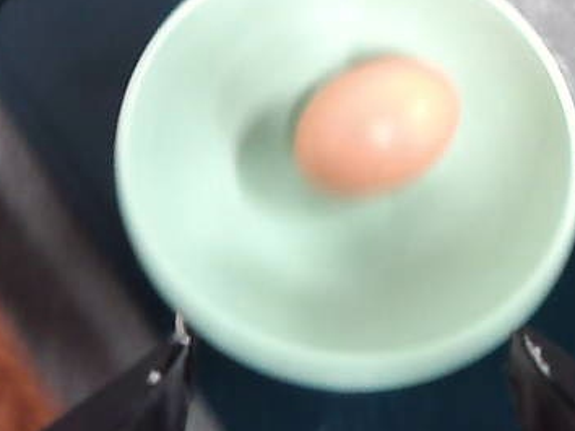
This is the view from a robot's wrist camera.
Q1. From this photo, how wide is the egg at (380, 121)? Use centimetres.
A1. My estimate is 6.2 cm.

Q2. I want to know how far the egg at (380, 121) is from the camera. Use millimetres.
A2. Maybe 265 mm.

